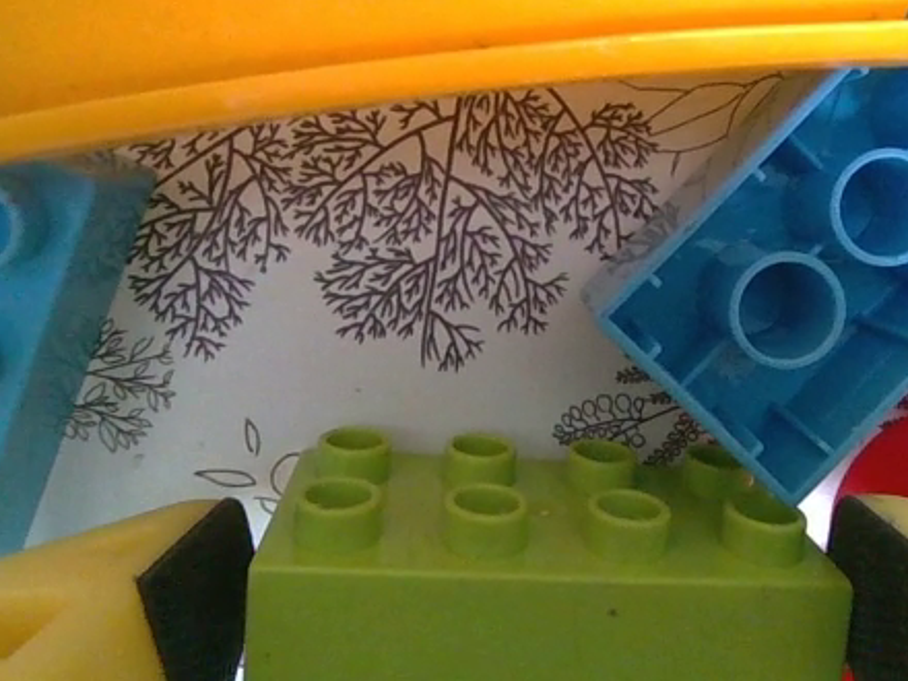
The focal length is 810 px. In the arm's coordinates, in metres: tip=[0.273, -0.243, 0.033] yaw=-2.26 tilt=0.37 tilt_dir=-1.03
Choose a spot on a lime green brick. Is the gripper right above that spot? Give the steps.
Lime green brick: at (552, 578)
Where the gripper would land: (542, 534)
Error right in the image ≈ -0.001 m
Error up in the image ≈ 0.001 m
Image right, in the arm's axes = (cos(yaw), sin(yaw)) = (cos(-2.26), sin(-2.26)) = (-0.636, -0.772)
Image up, in the arm's axes = (-sin(yaw), cos(yaw)) = (0.772, -0.636)
Move = error right × image right + error up × image up = -0.001 × (-0.636, -0.772) + 0.001 × (0.772, -0.636) = (0.001, 0.000) m
New position = tip + move = (0.273, -0.243) + (0.001, 0.000) = (0.274, -0.243) m
Distance to move = √(0.001² + 0.000²) = 0.001 m
Lined up (within 0.02 m)? 0.001 < 0.02, so yes
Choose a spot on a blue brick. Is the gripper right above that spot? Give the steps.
Blue brick: at (892, 261)
Where the gripper would land: (542, 534)
Error right in the image ≈ 0.040 m
Error up in the image ≈ 0.032 m
Image right, in the arm's axes = (cos(yaw), sin(yaw)) = (cos(-2.26), sin(-2.26)) = (-0.636, -0.772)
Image up, in the arm's axes = (-sin(yaw), cos(yaw)) = (0.772, -0.636)
Move = error right × image right + error up × image up = 0.040 × (-0.636, -0.772) + 0.032 × (0.772, -0.636) = (-0.001, -0.051) m
New position = tip + move = (0.273, -0.243) + (-0.001, -0.051) = (0.272, -0.294) m
Distance to move = √((-0.001)² + (-0.051)²) = 0.051 m
Lined up (within 0.02 m)? 0.051 ≥ 0.02, so no
